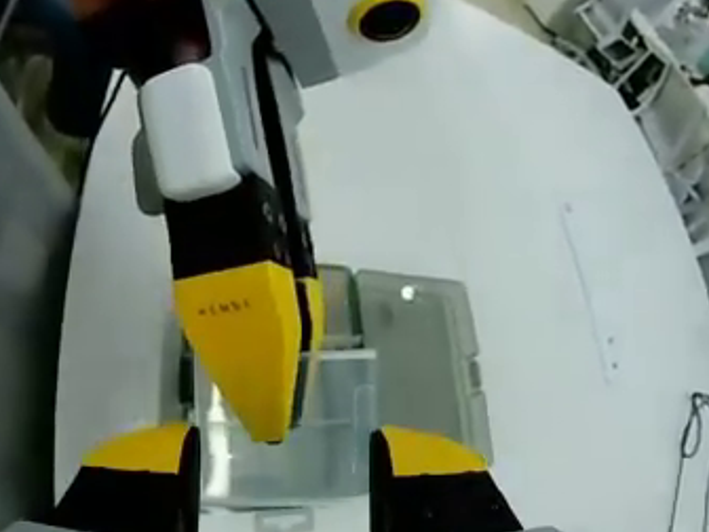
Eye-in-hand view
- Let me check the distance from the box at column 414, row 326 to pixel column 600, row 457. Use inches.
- 12.4 inches
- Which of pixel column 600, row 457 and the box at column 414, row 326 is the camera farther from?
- Pixel column 600, row 457
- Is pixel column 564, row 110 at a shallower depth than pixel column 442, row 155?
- Nope
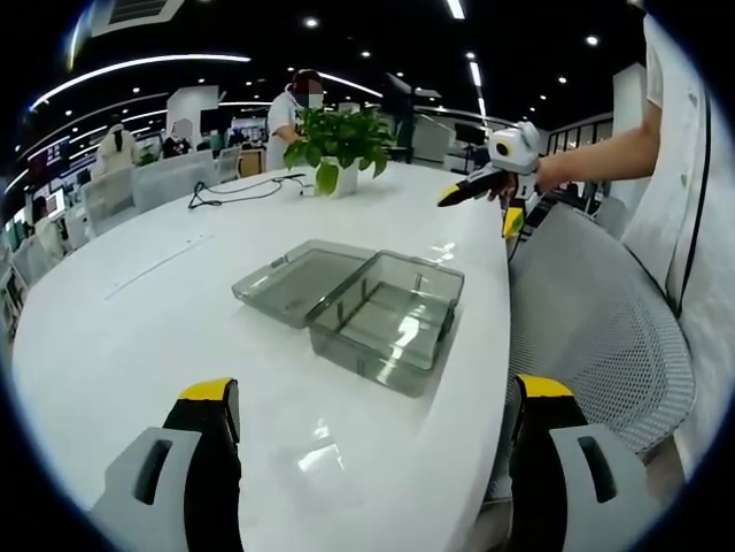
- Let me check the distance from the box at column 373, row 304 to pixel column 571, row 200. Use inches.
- 125.1 inches
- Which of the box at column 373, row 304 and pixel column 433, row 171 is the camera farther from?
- Pixel column 433, row 171
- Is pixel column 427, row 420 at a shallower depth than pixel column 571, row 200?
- Yep
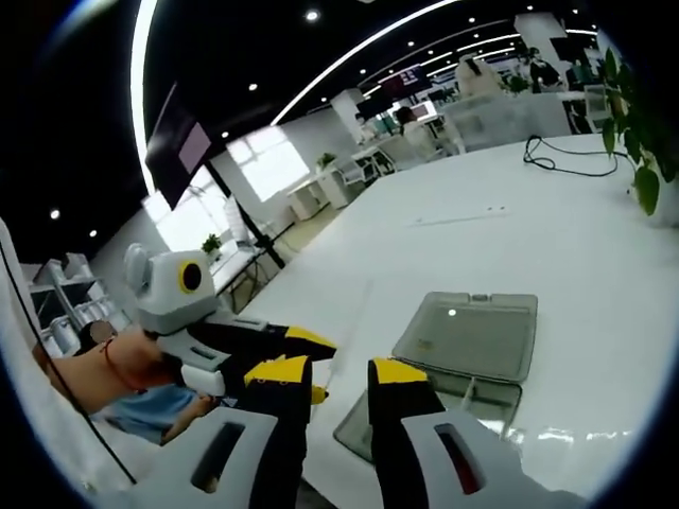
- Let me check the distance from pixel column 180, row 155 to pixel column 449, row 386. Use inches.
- 41.3 inches
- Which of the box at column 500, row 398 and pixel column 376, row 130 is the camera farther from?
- Pixel column 376, row 130
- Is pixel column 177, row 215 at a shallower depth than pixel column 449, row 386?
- Nope
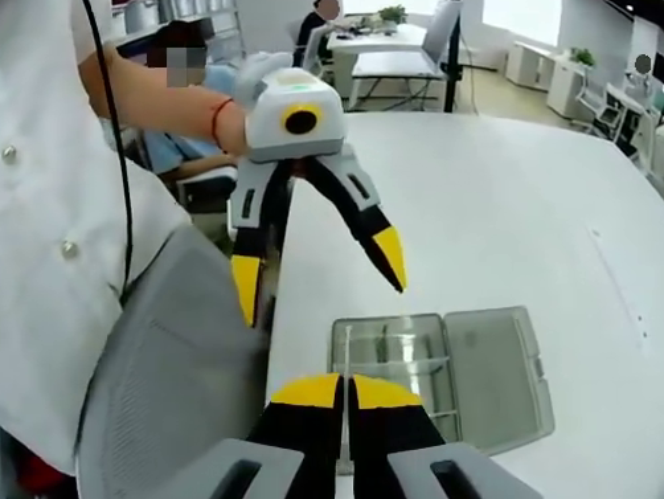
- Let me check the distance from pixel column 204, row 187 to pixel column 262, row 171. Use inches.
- 34.4 inches
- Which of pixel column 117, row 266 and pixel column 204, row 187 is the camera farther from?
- Pixel column 204, row 187
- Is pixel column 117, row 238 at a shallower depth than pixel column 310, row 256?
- Yep
